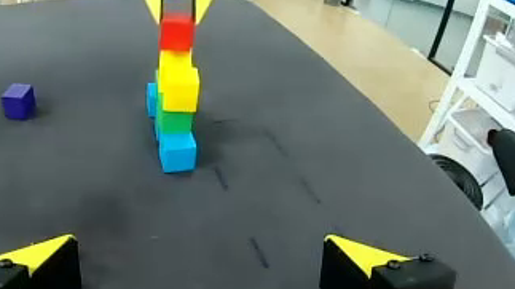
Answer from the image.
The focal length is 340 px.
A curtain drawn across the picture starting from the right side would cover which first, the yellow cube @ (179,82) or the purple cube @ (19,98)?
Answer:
The yellow cube
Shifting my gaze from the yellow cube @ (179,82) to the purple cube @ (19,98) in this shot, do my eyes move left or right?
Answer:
Left
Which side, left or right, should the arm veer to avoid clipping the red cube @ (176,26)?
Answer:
Right
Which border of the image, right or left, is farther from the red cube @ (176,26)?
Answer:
Right
